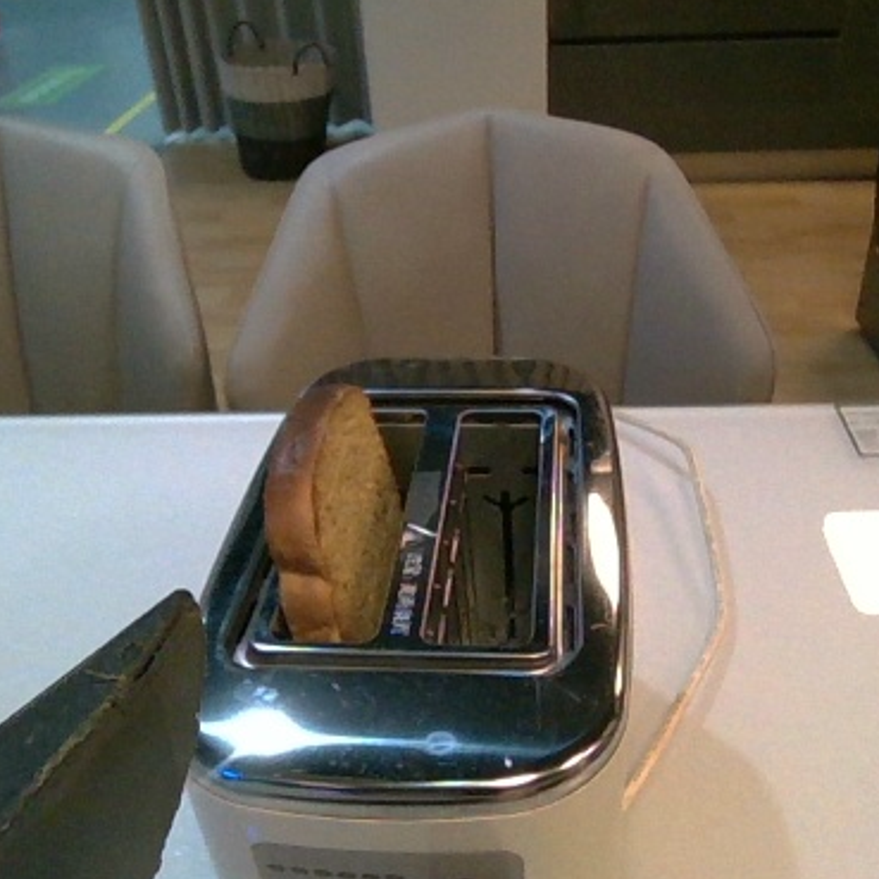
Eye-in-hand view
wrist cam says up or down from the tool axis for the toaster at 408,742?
Down.
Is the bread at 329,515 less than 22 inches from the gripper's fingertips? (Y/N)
Y.
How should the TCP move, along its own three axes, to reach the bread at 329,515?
Left: 2.9 inches, then down: 5.0 inches, then forward: 7.7 inches.
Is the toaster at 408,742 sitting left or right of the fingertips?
Left.
